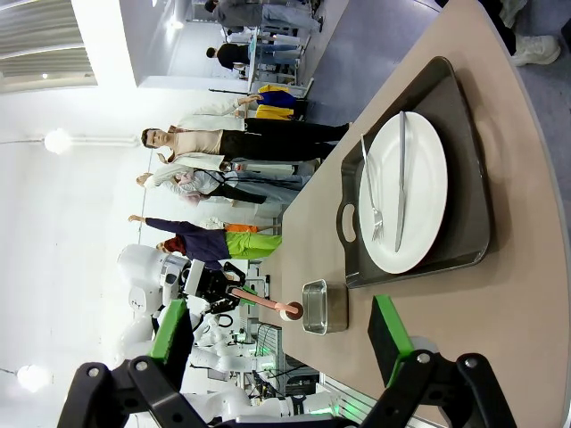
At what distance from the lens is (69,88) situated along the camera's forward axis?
378.5 centimetres

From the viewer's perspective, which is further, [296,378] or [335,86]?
[335,86]

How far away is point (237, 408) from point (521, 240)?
97.5 cm

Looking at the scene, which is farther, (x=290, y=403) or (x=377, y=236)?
(x=290, y=403)

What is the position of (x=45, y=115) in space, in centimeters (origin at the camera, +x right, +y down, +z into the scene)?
(-407.0, -176.6, 419.4)

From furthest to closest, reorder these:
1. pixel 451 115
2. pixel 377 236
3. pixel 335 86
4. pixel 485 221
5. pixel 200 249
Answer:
pixel 200 249, pixel 335 86, pixel 377 236, pixel 451 115, pixel 485 221

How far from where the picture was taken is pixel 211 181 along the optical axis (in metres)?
3.035

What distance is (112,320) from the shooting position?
4.878m

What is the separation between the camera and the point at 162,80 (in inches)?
160.31

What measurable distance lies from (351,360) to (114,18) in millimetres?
3966

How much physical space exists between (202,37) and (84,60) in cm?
193.7

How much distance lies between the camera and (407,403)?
0.075 metres

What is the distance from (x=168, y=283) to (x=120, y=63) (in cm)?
402.5

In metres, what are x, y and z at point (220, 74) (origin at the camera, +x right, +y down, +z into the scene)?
(-1.016, -2.251, 4.603)

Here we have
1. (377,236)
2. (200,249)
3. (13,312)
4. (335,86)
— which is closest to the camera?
(377,236)

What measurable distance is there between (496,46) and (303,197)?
0.862 metres

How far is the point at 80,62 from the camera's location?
376.8 cm

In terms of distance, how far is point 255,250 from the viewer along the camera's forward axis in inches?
141.36

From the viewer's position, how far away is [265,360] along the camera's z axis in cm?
225.2

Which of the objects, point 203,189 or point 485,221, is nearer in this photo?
point 485,221

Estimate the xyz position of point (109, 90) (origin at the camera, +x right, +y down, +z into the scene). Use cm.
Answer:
(-256.3, -187.1, 393.7)

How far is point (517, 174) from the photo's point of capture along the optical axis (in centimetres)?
28.5

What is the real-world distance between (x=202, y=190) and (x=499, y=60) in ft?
9.498
